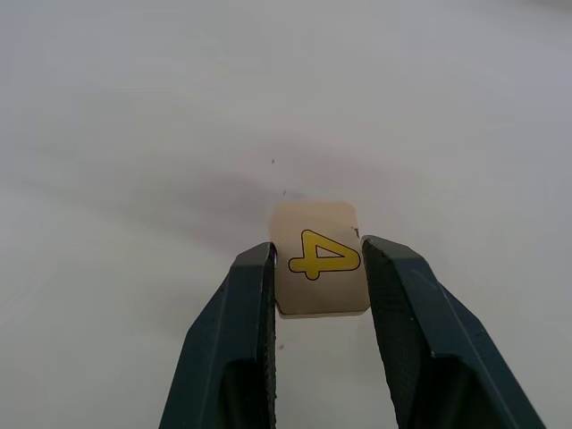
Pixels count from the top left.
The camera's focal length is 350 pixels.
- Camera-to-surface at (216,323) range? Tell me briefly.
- It's about 2.6 inches away.
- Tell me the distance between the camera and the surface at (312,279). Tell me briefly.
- 3.8 inches.
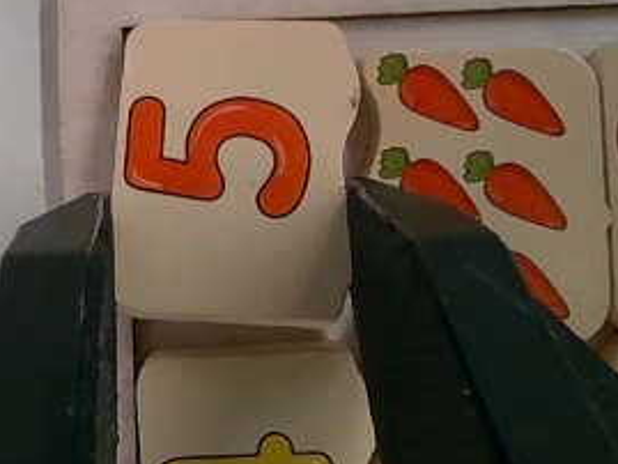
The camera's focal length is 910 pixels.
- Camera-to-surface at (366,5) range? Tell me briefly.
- It's about 4.5 inches away.
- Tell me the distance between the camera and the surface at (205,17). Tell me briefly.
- 4.5 inches.
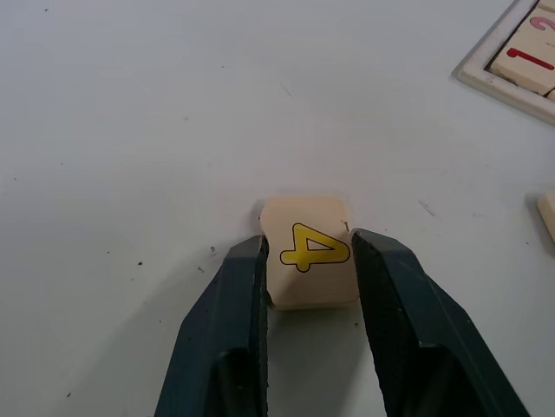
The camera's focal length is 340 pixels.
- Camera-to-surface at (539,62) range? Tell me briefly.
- It's about 6.2 inches away.
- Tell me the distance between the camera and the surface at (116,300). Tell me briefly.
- 3.7 inches.
